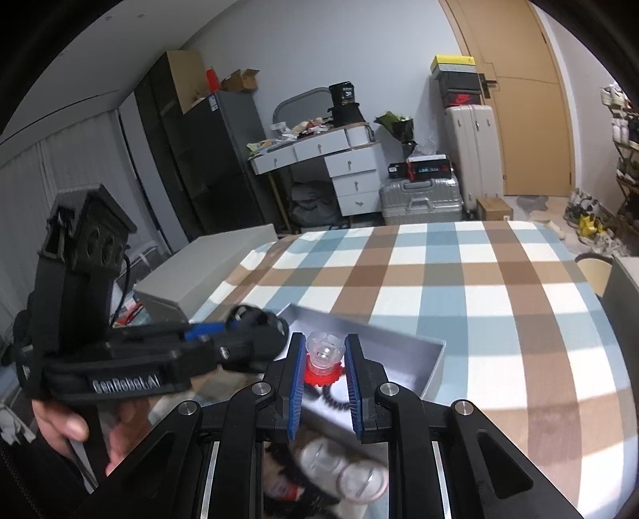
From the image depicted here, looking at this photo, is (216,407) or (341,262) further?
(341,262)

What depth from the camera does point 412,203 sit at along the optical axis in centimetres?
128.7

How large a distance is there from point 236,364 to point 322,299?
25.0 centimetres

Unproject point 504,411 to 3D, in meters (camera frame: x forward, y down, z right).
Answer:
(0.155, 0.122, 0.162)

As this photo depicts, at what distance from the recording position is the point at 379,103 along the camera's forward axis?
5.096ft

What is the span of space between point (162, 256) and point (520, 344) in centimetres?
198.6

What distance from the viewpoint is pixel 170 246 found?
2.85m

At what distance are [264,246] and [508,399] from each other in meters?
0.62

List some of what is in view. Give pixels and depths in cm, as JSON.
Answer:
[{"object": "grey box lid", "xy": [207, 268], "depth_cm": 54.3}]

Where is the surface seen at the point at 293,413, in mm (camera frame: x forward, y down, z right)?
(73, 45, -11)

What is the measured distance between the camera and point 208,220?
2.33 meters

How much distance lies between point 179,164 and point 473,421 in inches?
110.80

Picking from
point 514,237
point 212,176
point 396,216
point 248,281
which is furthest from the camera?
point 212,176

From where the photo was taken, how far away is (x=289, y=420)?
0.229 feet

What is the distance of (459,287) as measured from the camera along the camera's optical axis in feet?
1.04

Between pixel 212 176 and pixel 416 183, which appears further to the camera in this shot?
pixel 212 176

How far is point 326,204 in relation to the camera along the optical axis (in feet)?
6.32

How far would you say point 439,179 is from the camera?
1.17 metres
